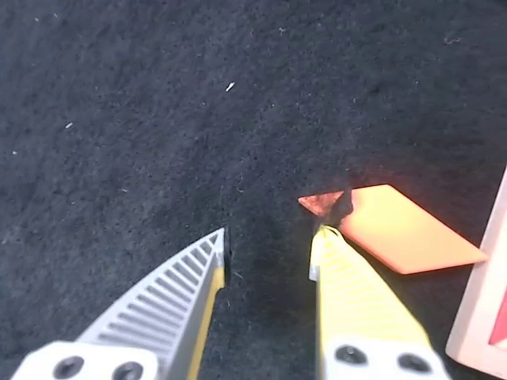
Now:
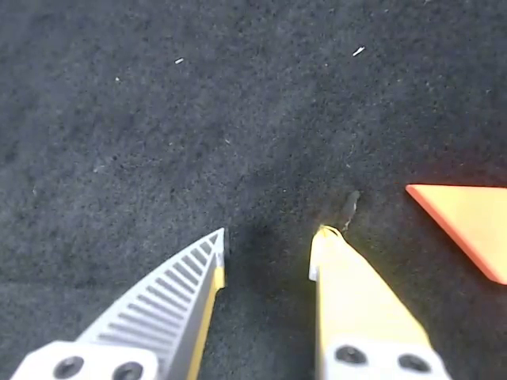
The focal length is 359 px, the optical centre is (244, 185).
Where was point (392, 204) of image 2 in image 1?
[291, 219]
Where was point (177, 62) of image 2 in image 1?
[67, 126]
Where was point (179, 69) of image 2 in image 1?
[70, 132]
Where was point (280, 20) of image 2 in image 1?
[154, 72]
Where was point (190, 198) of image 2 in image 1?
[99, 249]
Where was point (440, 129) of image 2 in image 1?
[318, 142]
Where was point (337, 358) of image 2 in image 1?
on the gripper
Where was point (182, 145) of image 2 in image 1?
[84, 202]
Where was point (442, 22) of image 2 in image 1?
[300, 46]
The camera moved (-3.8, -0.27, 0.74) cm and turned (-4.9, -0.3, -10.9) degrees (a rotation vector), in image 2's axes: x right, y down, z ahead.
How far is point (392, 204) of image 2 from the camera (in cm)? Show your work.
Match in image 1: (291, 219)
Lens distortion: small
Corrected for the turn = (291, 219) rotated by (4.9, 0.3, 10.9) degrees = (288, 197)
Parallax in x = 288 - 392 = -104 px
Pixels from centre = 288 - 244 = 44 px
Depth = (focal length · move right - pixels from centre · move ahead) / parallax = (359 · (-3.8) - 44 · 0.74) / (-104) = (-1364.2 - 32.56) / (-104) = -1396.76 / (-104) = 13.4 cm
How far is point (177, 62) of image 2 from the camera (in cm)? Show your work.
Match in image 1: (67, 126)
Lens distortion: small
Corrected for the turn = (67, 126) rotated by (4.9, 0.3, 10.9) degrees = (83, 61)
Parallax in x = 83 - 177 = -94 px
Pixels from centre = 83 - 244 = -161 px
Depth = (focal length · move right - pixels from centre · move ahead) / parallax = (359 · (-3.8) - (-161) · 0.74) / (-94) = (-1364.2 - (-119.14)) / (-94) = -1245.06 / (-94) = 13.2 cm
